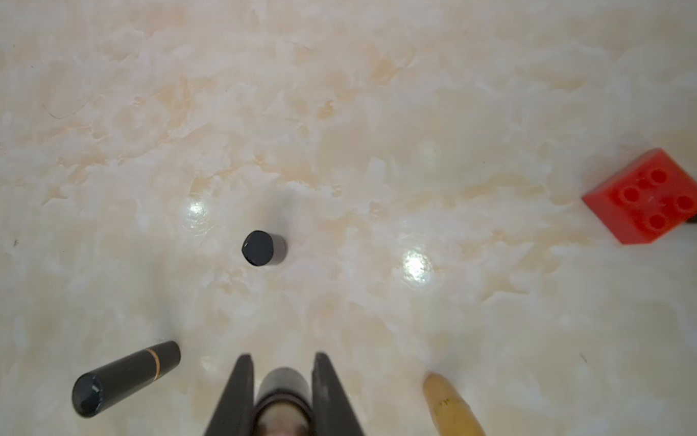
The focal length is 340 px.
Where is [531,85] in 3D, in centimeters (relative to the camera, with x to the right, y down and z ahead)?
(12.0, -8.5, 25.2)

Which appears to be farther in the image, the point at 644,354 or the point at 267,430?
the point at 644,354

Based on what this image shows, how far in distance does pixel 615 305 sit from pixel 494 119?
0.121m

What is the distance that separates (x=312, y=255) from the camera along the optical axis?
24.4cm

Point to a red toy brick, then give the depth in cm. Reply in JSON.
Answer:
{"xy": [647, 196], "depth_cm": 22.4}

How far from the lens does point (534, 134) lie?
0.815 ft

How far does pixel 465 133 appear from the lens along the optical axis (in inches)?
9.85

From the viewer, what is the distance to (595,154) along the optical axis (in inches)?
9.68

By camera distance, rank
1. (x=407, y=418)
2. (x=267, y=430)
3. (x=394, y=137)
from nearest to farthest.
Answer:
(x=267, y=430), (x=407, y=418), (x=394, y=137)

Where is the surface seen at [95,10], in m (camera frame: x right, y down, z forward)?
(-0.247, -0.189, 0.278)

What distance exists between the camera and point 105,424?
23.6 cm

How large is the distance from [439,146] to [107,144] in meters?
0.271

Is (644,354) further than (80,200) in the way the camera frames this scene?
No

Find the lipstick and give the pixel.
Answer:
[283, 387]

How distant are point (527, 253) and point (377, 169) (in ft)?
0.338

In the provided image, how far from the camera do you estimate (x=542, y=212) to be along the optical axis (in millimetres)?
243

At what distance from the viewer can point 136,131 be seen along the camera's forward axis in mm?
262

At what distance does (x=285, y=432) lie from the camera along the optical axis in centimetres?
7.4

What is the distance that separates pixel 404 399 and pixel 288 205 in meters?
0.136
